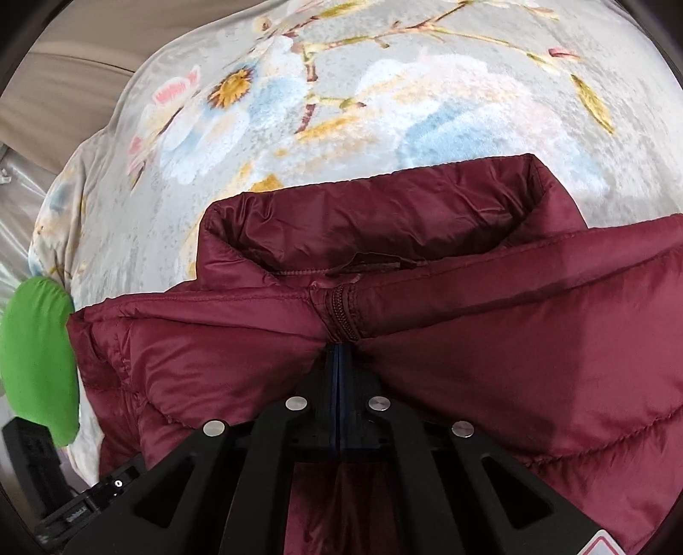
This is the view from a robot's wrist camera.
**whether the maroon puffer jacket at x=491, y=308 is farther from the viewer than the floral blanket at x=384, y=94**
no

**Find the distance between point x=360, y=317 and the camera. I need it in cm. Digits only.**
10.7

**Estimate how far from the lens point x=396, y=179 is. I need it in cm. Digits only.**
11.3

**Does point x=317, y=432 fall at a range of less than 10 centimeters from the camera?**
yes

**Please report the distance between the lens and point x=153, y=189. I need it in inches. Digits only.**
9.9

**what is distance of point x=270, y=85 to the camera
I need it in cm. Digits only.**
20.4

